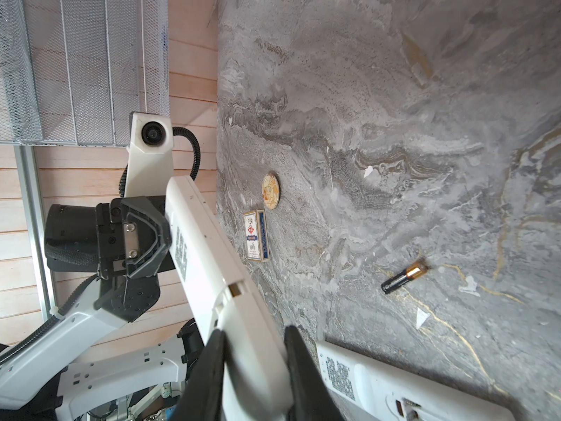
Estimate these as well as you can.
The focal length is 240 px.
Q1. Does the spot at pixel (162, 80) sit beyond the 30 centimetres mark from the camera?
A1. Yes.

Q2. What depth would a depth sensor at the camera report for the spot at pixel (71, 316)?
A2. Approx. 27.0 centimetres.

Q3. How far away from the viewer does the spot at pixel (299, 171) sit?
A3. Approx. 34.4 centimetres.

Q4. Who's farther from the camera here, the spot at pixel (63, 406) or the spot at pixel (393, 392)?
A4. The spot at pixel (63, 406).

